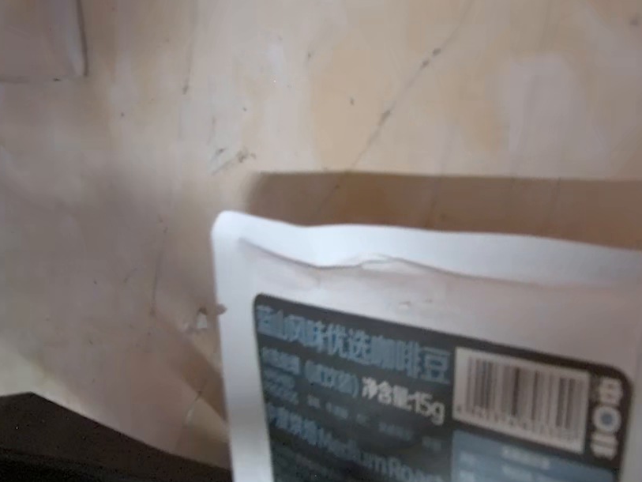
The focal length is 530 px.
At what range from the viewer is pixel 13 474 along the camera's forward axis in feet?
0.46

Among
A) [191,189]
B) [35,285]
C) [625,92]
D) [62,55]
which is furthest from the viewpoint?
[35,285]

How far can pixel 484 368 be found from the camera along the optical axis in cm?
8.7

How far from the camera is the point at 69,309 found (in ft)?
0.70

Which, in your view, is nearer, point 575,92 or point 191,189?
point 575,92

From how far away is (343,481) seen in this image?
0.371 feet

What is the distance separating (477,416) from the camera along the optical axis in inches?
3.50

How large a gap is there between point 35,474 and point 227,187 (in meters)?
0.08

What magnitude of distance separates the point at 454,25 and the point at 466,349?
52 millimetres

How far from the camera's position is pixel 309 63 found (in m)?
0.12

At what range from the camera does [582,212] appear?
8.1cm

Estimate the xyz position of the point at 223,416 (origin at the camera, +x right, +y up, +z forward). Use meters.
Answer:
(-0.027, -0.049, 0.159)

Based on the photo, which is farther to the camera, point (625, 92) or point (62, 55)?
point (62, 55)

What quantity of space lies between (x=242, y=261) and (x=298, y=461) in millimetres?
45

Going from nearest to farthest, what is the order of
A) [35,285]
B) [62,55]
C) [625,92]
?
[625,92] < [62,55] < [35,285]

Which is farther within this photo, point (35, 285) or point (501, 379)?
point (35, 285)

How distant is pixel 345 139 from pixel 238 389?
6.2 centimetres

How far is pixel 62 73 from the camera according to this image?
18.7 cm

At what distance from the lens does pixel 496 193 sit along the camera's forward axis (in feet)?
0.30

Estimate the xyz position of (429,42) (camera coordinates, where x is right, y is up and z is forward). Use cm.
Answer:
(2.0, 3.2, 9.6)

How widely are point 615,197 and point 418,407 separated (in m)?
0.05

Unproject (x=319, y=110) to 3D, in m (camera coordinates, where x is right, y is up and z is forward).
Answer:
(0.001, 0.024, 0.115)

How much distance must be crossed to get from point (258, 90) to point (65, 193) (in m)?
0.10
